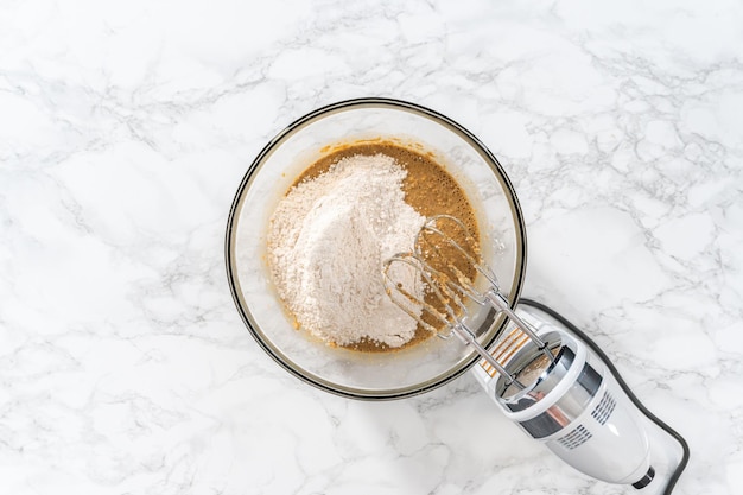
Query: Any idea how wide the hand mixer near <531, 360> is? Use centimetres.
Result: I'd estimate 9 centimetres.
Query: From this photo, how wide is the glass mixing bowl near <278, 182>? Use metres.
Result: 0.25 metres wide.
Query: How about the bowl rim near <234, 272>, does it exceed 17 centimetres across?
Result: Yes
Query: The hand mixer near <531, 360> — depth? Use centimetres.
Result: The camera is 87 centimetres from the hand mixer near <531, 360>.
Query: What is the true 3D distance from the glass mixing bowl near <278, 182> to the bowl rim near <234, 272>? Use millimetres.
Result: It comes to 85 millimetres.
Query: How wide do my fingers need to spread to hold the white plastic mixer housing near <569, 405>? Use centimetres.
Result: 8 centimetres, roughly.
